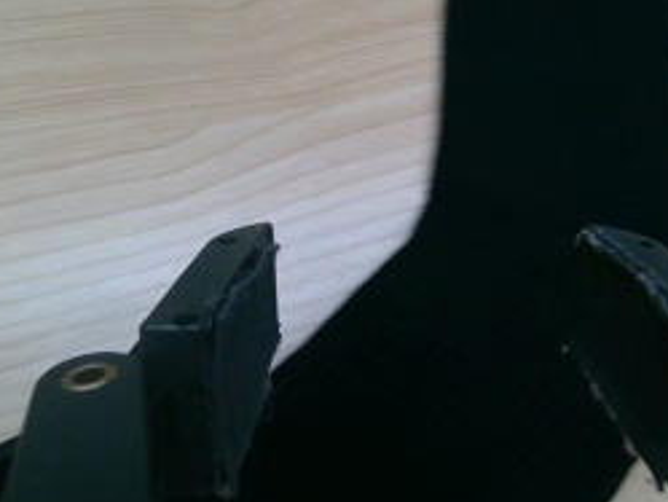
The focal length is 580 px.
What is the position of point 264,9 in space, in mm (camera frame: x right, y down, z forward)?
(-23, -82, 196)

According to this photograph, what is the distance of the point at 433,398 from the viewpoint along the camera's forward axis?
0.419ft

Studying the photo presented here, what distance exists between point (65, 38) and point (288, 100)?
7.6 cm

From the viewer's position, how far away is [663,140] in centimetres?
17.2

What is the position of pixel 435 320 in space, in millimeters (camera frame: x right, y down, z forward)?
(24, 17, 138)

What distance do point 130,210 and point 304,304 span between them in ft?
0.18

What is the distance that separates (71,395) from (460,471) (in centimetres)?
8.1

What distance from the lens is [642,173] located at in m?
0.17

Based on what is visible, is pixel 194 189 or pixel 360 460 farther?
pixel 194 189

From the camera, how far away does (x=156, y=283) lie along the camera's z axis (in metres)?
0.15

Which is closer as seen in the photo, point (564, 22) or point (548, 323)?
point (548, 323)

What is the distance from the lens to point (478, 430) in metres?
0.12

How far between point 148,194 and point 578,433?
0.405 ft

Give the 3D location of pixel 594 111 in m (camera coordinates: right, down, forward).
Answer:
(0.082, -0.044, 0.176)

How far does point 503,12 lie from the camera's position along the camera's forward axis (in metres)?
0.20

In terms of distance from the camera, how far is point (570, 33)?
0.19 m

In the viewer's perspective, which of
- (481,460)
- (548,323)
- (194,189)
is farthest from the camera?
(194,189)

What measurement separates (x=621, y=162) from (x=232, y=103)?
11.9cm

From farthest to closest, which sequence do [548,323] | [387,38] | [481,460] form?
1. [387,38]
2. [548,323]
3. [481,460]

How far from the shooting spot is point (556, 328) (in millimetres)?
139

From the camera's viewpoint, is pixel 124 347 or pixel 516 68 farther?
pixel 516 68

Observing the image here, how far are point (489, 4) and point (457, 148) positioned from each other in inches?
2.56

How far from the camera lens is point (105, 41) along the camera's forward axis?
0.19 metres
